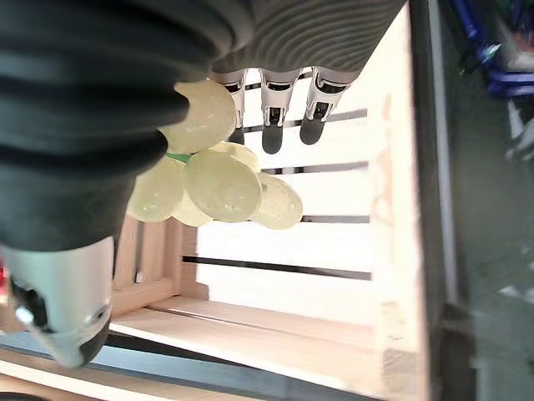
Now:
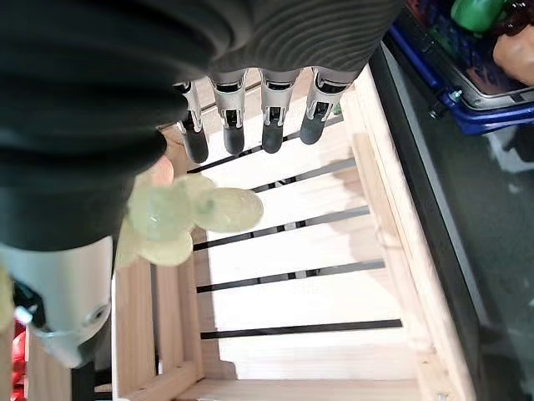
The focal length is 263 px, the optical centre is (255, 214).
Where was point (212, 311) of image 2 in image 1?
[195, 237]
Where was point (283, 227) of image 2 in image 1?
[280, 169]
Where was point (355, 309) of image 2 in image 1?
[332, 257]
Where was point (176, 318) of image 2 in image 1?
[160, 238]
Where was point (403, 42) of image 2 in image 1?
out of view
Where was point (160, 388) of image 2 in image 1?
[136, 293]
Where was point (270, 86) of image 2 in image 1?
on the gripper
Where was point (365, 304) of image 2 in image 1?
[343, 254]
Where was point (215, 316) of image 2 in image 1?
[197, 242]
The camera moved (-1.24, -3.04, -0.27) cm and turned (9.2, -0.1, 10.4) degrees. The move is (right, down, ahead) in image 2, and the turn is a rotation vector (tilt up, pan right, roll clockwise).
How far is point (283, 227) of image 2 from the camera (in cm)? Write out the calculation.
Match in image 1: (280, 169)
Lens distortion: small
Without the rotation = (280, 169) rotated by (-9.2, 0.1, -10.4) degrees = (275, 208)
Parallax in y = 208 - 227 = -19 px
Pixels from centre = 208 - 214 = -6 px
Depth = (focal length * move down - pixels from centre * move ahead) / parallax = (263 * (-3.04) - (-6) * (-0.27)) / (-19) = (-799.52 - 1.62) / (-19) = -801.14 / (-19) = 42.2 cm
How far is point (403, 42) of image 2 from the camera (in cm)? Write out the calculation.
Match in image 1: out of view, so can't triangulate
Estimated depth ~ 32.9 cm
